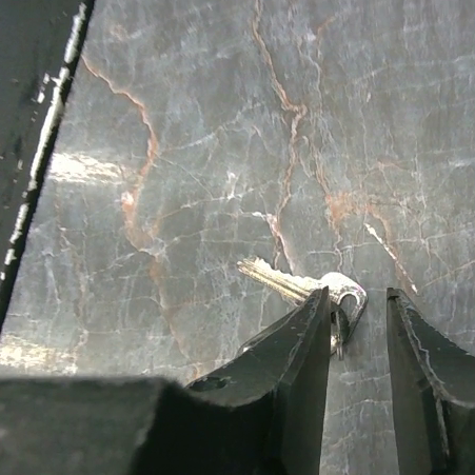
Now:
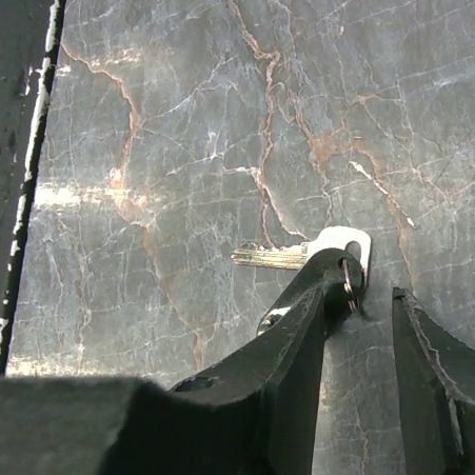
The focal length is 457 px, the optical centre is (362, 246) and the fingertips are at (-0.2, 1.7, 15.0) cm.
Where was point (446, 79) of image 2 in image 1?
[460, 161]
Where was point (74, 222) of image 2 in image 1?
[78, 240]
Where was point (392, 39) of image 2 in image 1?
[415, 114]
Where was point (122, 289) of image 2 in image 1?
[124, 314]
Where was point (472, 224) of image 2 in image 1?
[470, 299]
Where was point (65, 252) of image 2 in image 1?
[66, 269]
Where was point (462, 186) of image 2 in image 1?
[465, 263]
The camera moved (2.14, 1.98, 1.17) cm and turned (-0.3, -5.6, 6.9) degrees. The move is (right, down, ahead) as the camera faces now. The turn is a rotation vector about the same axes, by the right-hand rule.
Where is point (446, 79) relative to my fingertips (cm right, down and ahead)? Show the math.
Match in image 1: (460, 161)
Lens distortion: small
Corrected for the turn = (460, 161) rotated by (0.3, 5.6, -6.9) degrees = (496, 142)
Shift in y = 142 − 79 = 63 px
Pixels from centre = 142 − 246 = -104 px
Depth = (focal length × move down − pixels from centre × move ahead) / shift = (457 × 1.98 − (-104) × 1.17) / 63 = (904.86 − (-121.68)) / 63 = 1026.54 / 63 = 16.3 cm
Right of the camera = (x − centre x) × depth / focal length = (446 − 362) × 16.3 / 457 = 3.0 cm
Down from the camera = (y − centre y) × depth / focal length = (79 − 246) × 16.3 / 457 = -6.0 cm
Offset = (right, down, depth) − fingertips = (3.0, -6.0, 16.3) − (-0.2, 1.7, 15.0) = (3.2, -7.7, 1.3) cm
Would the fingertips close on that exact spot? no
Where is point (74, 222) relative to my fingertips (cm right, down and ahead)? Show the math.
Match in image 1: (78, 240)
Lens distortion: small
Corrected for the turn = (78, 240) rotated by (0.3, 5.6, -6.9) degrees = (138, 268)
Shift in x = 138 − 74 = 64 px
Pixels from centre = 138 − 362 = -224 px
Depth = (focal length × move right − pixels from centre × move ahead) / shift = (457 × 2.14 − (-224) × 1.17) / 64 = (977.98 − (-262.08)) / 64 = 1240.06 / 64 = 19.4 cm
Right of the camera ≈ -12.4 cm
Down from the camera ≈ -1.0 cm
Offset = (right, down, depth) − fingertips = (-12.4, -1.0, 19.4) − (-0.2, 1.7, 15.0) = (-12.2, -2.7, 4.4) cm
Would the fingertips close on that exact spot? no
